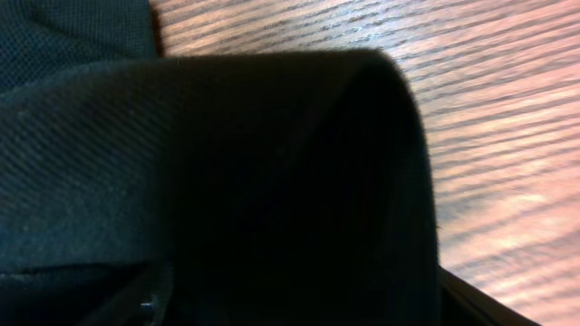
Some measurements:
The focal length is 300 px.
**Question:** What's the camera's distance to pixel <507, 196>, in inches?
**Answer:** around 4.0 inches

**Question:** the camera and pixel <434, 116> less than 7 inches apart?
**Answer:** yes

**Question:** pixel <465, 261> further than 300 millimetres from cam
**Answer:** no

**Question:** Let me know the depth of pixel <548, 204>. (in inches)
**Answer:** around 4.0 inches

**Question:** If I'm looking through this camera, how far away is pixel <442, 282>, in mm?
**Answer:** around 75 millimetres

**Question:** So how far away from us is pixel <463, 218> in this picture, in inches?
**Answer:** around 4.1 inches

